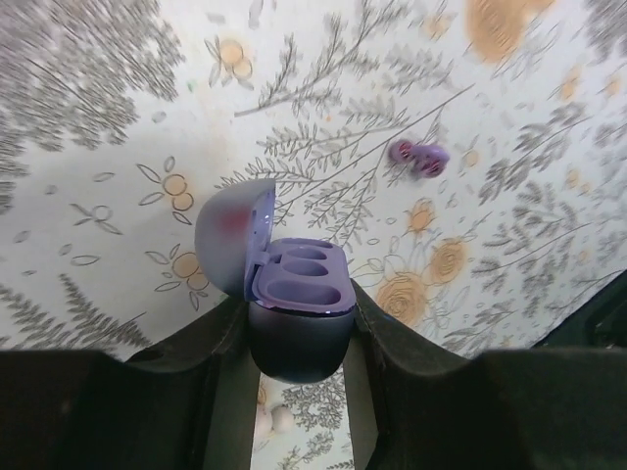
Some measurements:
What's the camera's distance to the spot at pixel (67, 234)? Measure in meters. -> About 0.154 m.
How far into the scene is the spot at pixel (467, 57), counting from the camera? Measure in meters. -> About 0.212 m.
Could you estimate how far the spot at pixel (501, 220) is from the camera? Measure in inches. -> About 9.9 in.
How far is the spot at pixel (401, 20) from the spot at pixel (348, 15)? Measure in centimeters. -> About 3.0 cm.
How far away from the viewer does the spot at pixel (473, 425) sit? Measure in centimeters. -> About 4.1 cm.
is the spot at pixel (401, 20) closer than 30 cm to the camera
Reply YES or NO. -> YES.
